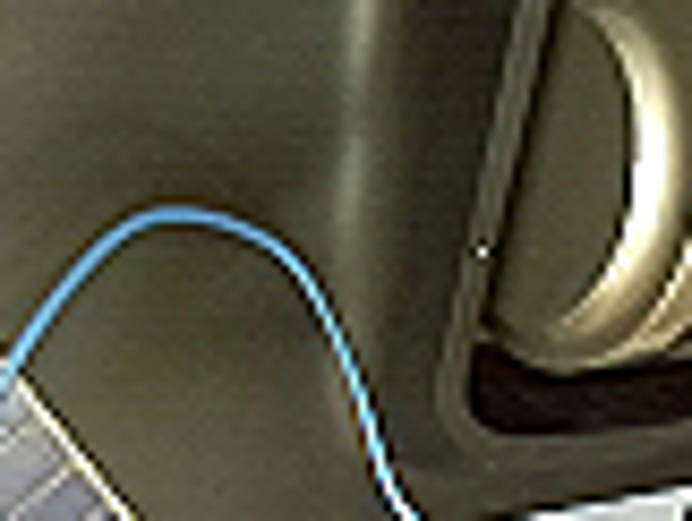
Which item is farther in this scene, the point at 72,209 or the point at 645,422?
the point at 645,422

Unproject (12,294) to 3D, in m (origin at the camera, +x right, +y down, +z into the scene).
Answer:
(-0.096, 0.010, 0.218)

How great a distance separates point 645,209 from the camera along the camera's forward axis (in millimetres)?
197

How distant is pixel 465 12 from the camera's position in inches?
8.86

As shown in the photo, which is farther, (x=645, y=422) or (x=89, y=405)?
(x=645, y=422)

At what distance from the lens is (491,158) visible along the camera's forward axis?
0.747 feet

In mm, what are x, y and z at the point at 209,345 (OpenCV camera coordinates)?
(-44, 28, 246)

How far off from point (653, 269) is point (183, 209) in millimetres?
129

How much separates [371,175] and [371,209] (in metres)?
0.011

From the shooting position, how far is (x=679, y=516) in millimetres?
363

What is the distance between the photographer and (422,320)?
254 millimetres

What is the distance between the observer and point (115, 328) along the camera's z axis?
231mm

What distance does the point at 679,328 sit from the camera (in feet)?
0.690

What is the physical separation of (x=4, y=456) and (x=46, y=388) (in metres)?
0.412

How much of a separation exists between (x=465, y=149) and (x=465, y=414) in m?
0.092

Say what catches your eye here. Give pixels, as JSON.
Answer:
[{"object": "looping blue cable", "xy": [38, 345]}]

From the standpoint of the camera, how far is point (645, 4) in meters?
0.202

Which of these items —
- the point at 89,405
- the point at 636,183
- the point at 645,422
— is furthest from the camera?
the point at 645,422
